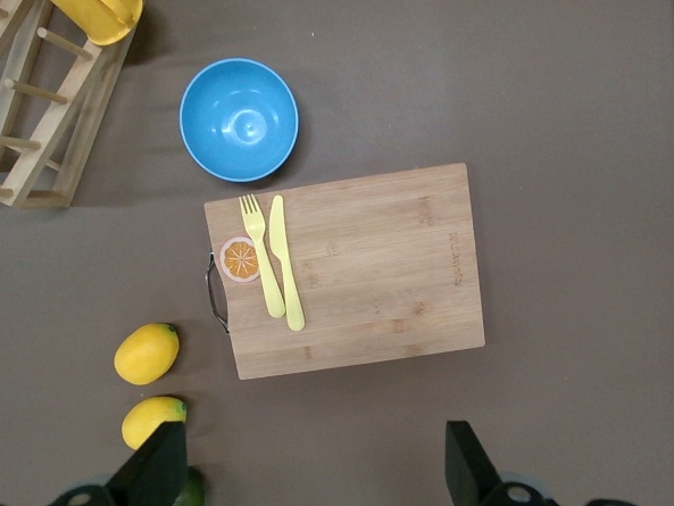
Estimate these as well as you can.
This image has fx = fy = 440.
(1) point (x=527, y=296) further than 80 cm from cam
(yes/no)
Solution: No.
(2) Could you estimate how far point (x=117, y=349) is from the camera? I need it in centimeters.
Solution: 58.9
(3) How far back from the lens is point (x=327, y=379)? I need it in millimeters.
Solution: 588
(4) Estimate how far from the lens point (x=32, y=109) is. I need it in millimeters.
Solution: 555
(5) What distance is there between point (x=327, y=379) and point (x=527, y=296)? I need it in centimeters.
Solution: 28.5
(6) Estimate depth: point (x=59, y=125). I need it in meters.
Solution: 0.488
